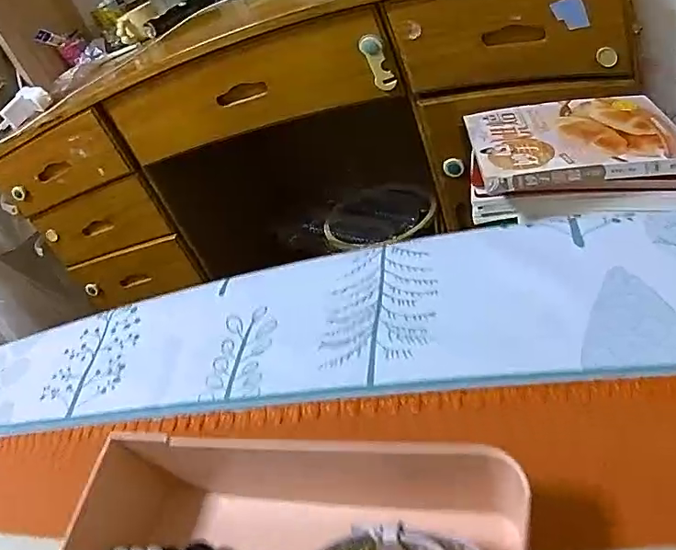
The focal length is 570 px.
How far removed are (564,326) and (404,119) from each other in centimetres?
74.3

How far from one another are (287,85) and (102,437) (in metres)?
0.668

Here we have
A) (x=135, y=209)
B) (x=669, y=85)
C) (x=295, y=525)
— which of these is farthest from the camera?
(x=135, y=209)

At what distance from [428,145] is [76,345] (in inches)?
25.11

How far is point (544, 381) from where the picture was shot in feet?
0.763

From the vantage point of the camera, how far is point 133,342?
1.203 feet

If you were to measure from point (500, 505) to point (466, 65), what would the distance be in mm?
717

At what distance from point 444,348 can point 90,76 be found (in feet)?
3.593

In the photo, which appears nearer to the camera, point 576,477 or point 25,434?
point 576,477

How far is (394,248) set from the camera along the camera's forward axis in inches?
13.44

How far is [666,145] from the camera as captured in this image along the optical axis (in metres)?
0.523

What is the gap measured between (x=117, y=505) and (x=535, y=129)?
579 mm

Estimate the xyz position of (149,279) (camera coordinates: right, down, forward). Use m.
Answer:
(-0.397, -0.005, 1.153)

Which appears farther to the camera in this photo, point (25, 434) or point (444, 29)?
point (444, 29)

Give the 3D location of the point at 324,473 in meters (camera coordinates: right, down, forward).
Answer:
(-0.005, 0.073, 0.198)

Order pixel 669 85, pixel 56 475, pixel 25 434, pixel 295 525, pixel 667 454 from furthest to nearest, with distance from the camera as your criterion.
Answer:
pixel 669 85 > pixel 25 434 > pixel 56 475 > pixel 295 525 > pixel 667 454

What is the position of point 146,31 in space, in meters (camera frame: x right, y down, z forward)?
(-0.416, -0.583, 1.156)

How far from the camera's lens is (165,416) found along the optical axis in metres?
0.299

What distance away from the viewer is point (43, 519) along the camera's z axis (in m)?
0.269

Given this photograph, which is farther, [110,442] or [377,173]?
[377,173]

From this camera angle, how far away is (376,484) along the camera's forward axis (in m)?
0.191

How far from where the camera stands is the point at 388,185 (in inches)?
48.68

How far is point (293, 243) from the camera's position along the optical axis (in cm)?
118.9
